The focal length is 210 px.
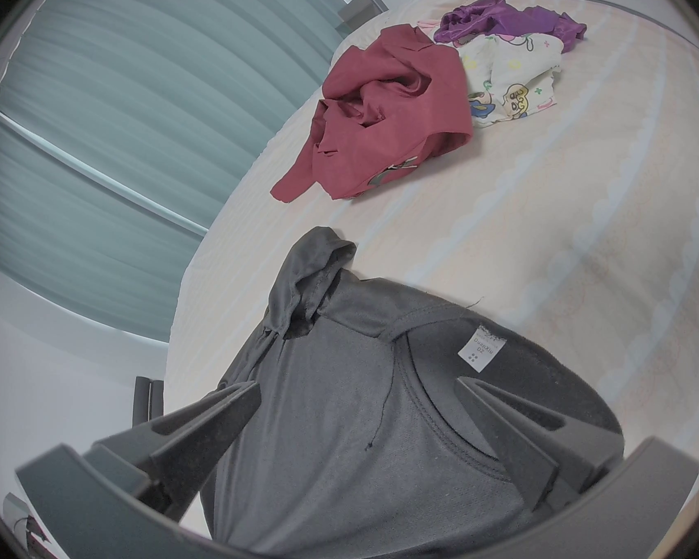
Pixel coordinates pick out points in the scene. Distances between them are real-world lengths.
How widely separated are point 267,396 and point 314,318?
0.121 meters

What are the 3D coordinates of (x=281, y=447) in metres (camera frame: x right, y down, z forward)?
(-0.075, 0.185, 0.192)

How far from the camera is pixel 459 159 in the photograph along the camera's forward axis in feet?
0.581

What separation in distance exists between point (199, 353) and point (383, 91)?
25.98 inches

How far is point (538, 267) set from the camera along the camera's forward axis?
10.9 cm

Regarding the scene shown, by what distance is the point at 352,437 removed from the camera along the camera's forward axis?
0.149 meters

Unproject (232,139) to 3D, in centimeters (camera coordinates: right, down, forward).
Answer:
(-72.3, -86.1, 106.2)

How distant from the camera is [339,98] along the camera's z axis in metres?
0.265

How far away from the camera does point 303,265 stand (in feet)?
0.738

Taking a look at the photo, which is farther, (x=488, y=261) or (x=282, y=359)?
(x=282, y=359)

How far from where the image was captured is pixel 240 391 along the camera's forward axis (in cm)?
7.7

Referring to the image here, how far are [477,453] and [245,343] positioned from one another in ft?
1.041

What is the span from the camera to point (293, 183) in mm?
353

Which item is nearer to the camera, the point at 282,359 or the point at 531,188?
the point at 531,188

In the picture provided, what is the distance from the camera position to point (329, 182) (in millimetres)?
232

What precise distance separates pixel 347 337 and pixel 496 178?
7.50 inches

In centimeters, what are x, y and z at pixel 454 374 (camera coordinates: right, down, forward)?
(6.9, 6.3, 12.5)

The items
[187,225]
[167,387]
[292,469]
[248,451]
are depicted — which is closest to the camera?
[292,469]

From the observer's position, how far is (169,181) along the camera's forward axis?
1044 mm

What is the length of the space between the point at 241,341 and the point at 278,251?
0.535 ft

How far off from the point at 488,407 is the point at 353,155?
0.214 metres

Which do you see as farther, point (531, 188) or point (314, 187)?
point (314, 187)

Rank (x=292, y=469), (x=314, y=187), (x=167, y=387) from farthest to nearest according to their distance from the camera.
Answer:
(x=167, y=387)
(x=314, y=187)
(x=292, y=469)
